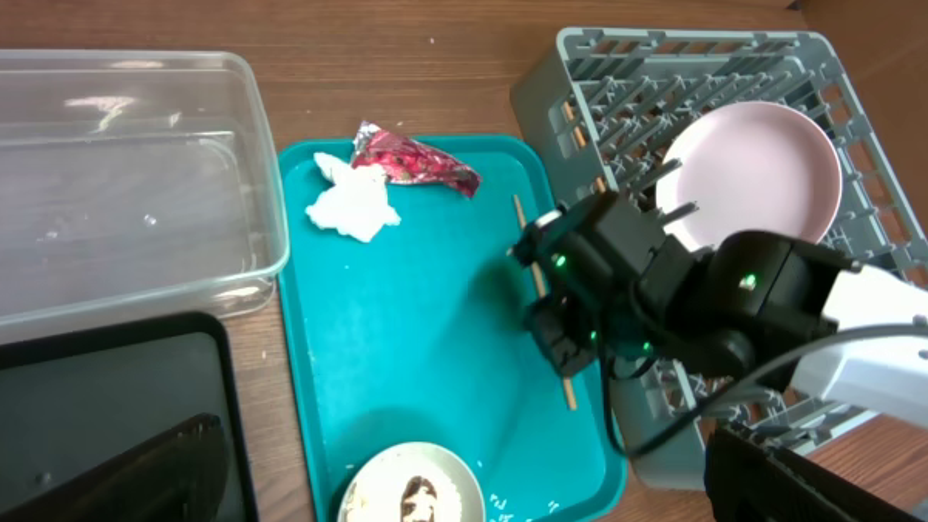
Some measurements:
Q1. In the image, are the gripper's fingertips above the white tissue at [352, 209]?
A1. No.

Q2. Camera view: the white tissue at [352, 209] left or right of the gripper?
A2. Going by the photo, left.

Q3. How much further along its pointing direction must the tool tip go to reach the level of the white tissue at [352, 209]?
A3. It's 37.4 cm.

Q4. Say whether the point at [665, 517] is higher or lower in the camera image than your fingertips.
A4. In the camera image, the point at [665, 517] appears lower than the fingertips.

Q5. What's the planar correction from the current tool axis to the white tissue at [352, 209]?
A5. You'd move 10.9 cm to the left and 8.9 cm down.

